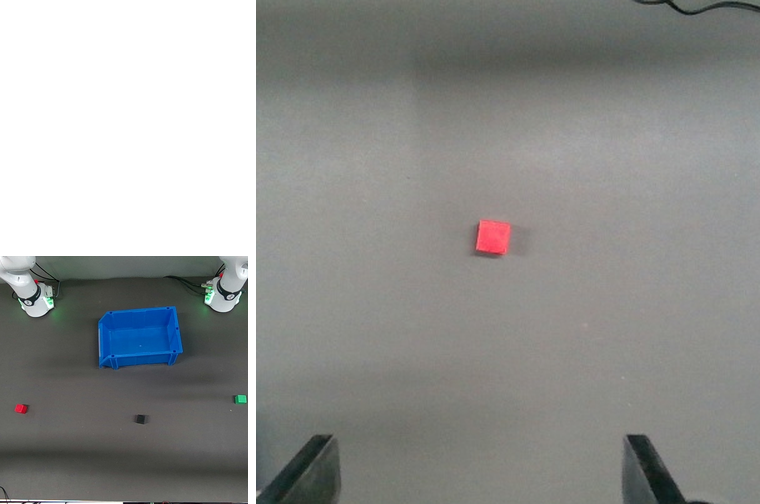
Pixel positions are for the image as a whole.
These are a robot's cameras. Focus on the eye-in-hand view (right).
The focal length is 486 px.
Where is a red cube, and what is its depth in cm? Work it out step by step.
Location: (492, 238)
Opposite edges: (491, 254), (495, 220)
Span in the image = sqrt((495 - 491)^2 + (254 - 220)^2) = 34 px
Physical span ≈ 4.0 cm
Distance = focal length * physical span / span in the image = 486 * 4.0 / 34 = 57.2 cm
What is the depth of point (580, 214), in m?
0.602
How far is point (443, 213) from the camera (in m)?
0.603
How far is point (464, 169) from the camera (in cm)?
59.6
